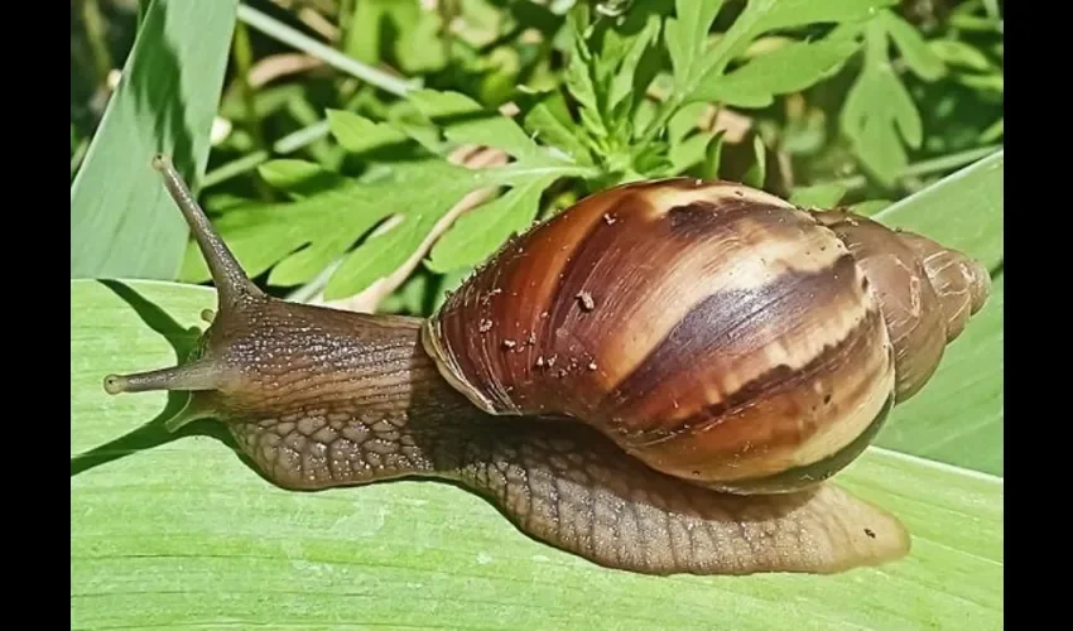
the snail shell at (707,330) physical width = 3.9 centimetres
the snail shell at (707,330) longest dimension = 6.8 centimetres
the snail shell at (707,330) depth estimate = 20.0 centimetres
